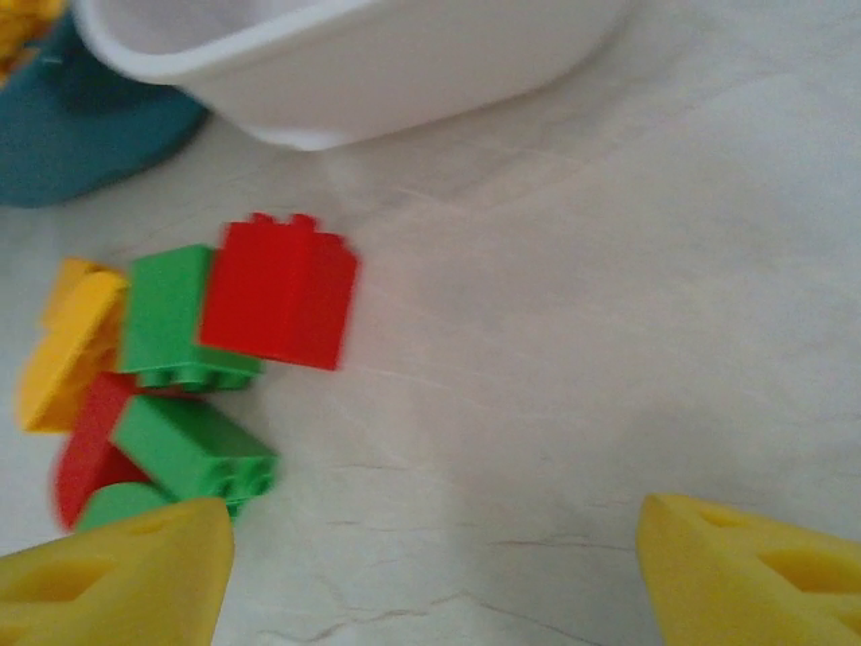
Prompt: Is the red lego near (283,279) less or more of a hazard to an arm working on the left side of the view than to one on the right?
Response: more

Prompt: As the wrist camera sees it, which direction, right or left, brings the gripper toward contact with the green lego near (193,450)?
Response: left

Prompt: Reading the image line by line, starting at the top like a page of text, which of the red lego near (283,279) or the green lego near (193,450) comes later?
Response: the green lego

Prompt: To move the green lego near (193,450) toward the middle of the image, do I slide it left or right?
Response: right

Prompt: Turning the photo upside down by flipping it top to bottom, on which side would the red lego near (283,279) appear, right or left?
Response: left

